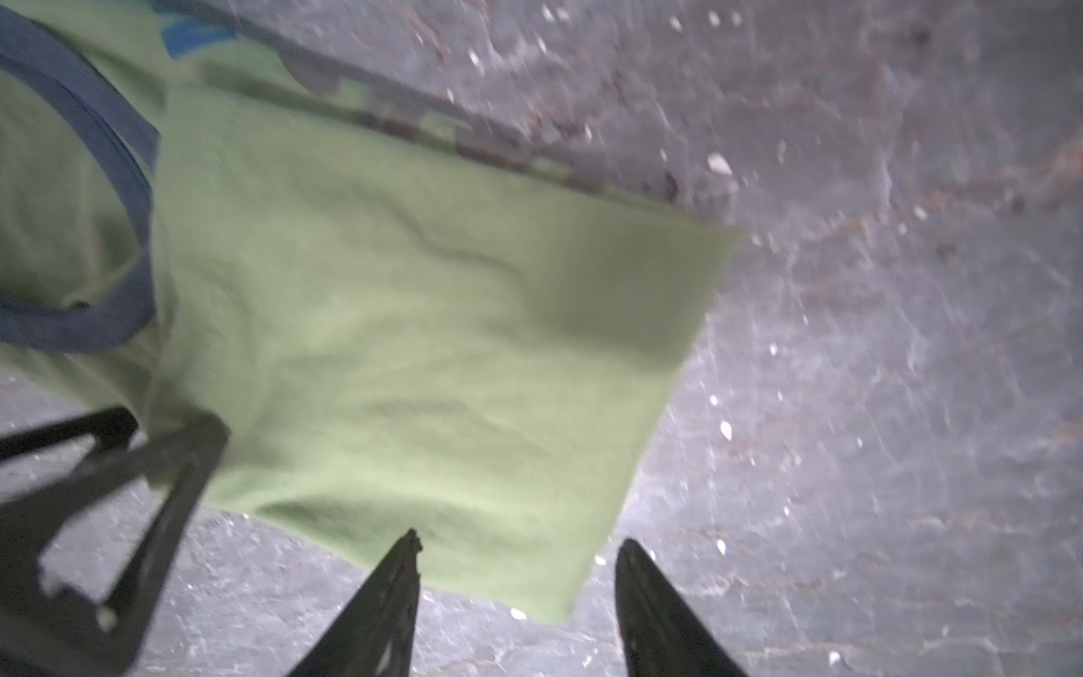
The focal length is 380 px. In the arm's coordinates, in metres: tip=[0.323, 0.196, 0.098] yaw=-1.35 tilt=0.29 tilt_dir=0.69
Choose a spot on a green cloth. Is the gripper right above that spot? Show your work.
Green cloth: pixel (430, 322)
Going straight down, the gripper lands at: (546, 441)
Error right in the image ≈ -0.045 m
Error up in the image ≈ 0.045 m
Image right, in the arm's axes = (cos(yaw), sin(yaw)) = (cos(-1.35), sin(-1.35)) = (0.219, -0.976)
Image up, in the arm's axes = (-sin(yaw), cos(yaw)) = (0.976, 0.219)
Move = error right × image right + error up × image up = -0.045 × (0.219, -0.976) + 0.045 × (0.976, 0.219) = (0.034, 0.054) m
Target = tip + move = (0.323, 0.196) + (0.034, 0.054) = (0.357, 0.250) m
Length of the move = √(0.034² + 0.054²) = 0.064 m
Lined up (within 0.02 m)? 0.064 ≥ 0.02, so no
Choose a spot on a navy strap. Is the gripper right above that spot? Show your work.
Navy strap: pixel (118, 313)
Going straight down, the gripper lands at: (546, 441)
Error right in the image ≈ -0.198 m
Error up in the image ≈ 0.044 m
Image right, in the arm's axes = (cos(yaw), sin(yaw)) = (cos(-1.35), sin(-1.35)) = (0.219, -0.976)
Image up, in the arm's axes = (-sin(yaw), cos(yaw)) = (0.976, 0.219)
Move = error right × image right + error up × image up = -0.198 × (0.219, -0.976) + 0.044 × (0.976, 0.219) = (0.000, 0.203) m
Target = tip + move = (0.323, 0.196) + (0.000, 0.203) = (0.323, 0.399) m
Length of the move = √(0.000² + 0.203²) = 0.203 m
Lined up (within 0.02 m)? 0.203 ≥ 0.02, so no
